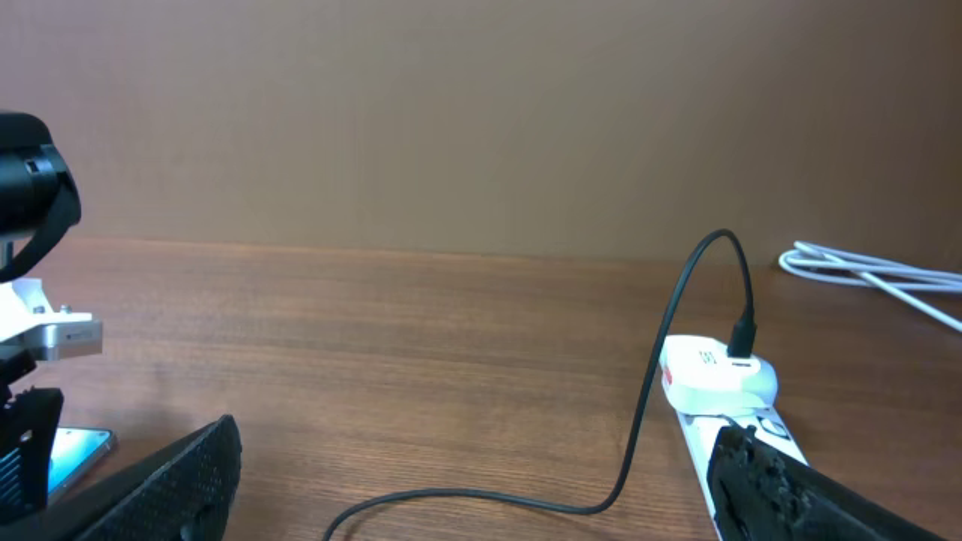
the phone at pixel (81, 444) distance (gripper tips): 36.9 centimetres.
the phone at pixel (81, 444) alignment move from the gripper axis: 27.2 centimetres to the left, 17.5 centimetres down.
